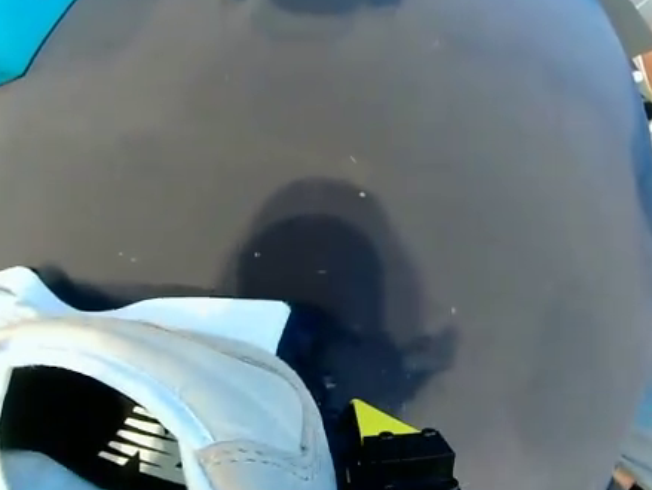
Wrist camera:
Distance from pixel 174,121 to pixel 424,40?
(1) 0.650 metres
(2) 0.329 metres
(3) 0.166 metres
3

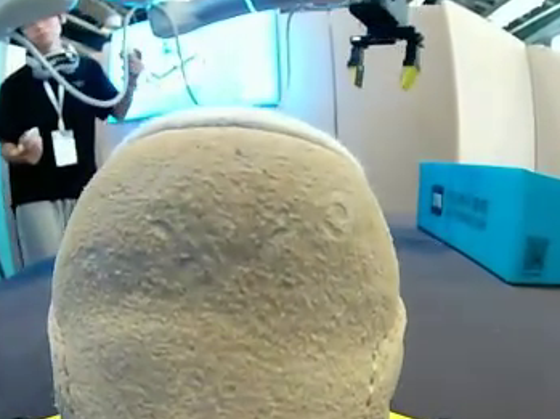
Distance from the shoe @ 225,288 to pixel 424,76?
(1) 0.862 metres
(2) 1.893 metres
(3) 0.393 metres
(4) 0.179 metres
2

